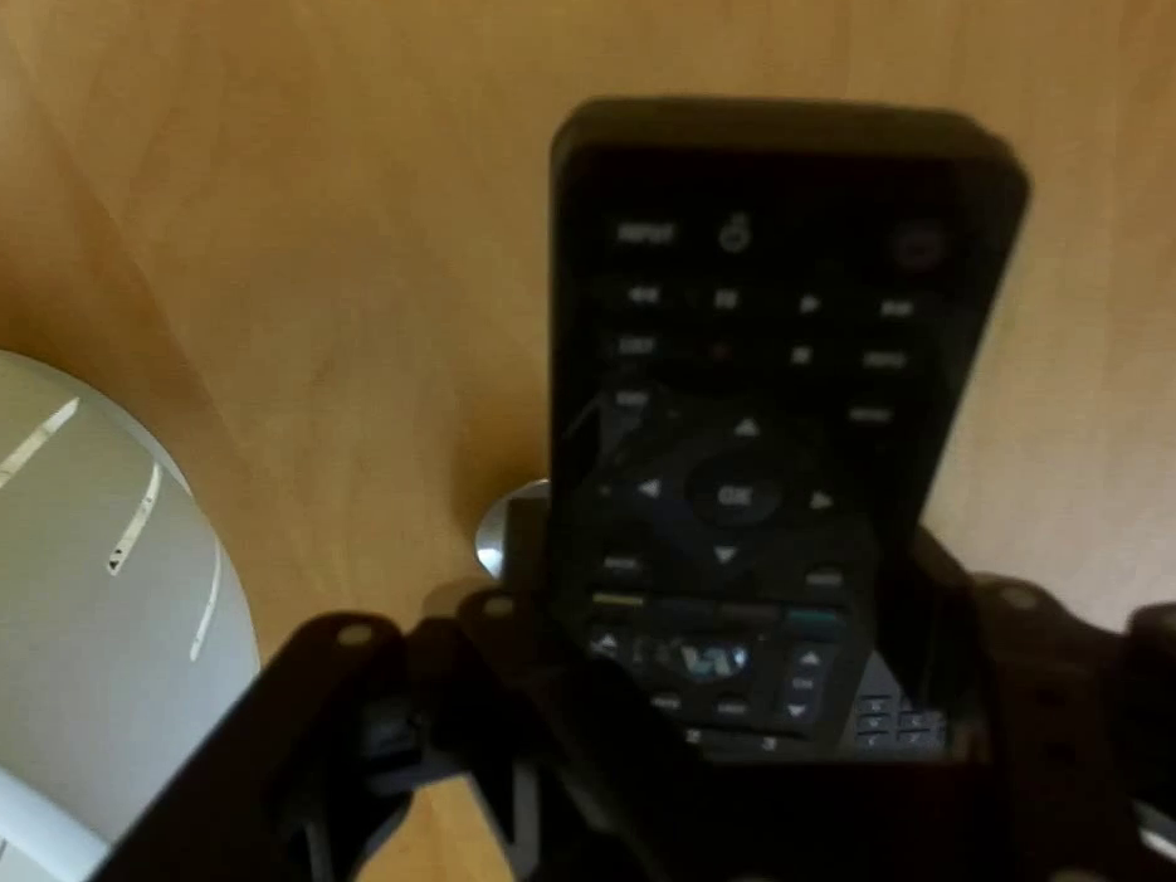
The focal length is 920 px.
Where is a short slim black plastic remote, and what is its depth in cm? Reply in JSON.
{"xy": [786, 229], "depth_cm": 10.8}
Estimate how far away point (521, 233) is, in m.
0.243
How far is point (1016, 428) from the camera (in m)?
0.263
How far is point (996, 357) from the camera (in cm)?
25.1
